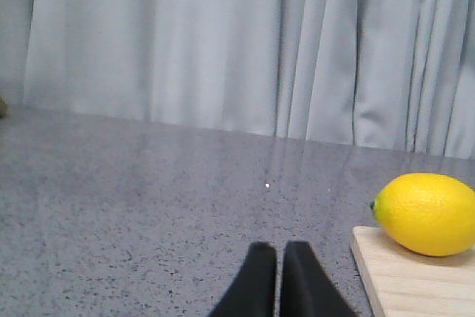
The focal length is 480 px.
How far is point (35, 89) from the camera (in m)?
0.69
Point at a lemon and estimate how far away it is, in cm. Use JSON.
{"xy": [431, 212], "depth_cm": 36.4}
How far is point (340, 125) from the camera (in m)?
0.74
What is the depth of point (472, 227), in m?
0.37
